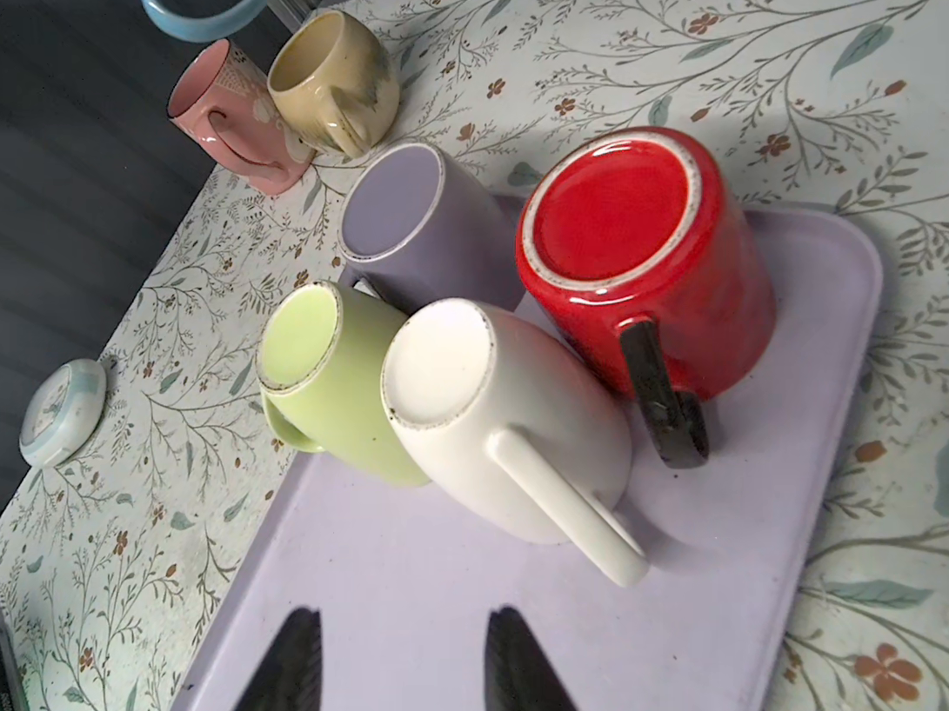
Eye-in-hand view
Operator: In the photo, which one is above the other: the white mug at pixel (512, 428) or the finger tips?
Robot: the white mug at pixel (512, 428)
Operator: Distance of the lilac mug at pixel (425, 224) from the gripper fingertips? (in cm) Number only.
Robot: 21
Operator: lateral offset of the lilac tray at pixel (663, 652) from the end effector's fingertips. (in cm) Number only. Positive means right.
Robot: +10
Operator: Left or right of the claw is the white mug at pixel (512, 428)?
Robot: right
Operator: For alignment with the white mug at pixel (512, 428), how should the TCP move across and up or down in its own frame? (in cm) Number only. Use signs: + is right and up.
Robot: (+4, -4)
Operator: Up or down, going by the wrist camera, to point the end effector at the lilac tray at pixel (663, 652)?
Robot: down
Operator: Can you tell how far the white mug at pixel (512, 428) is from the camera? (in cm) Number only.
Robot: 21
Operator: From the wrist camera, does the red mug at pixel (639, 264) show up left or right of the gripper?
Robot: right
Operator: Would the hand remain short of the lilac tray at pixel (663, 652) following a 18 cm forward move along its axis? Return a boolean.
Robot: false
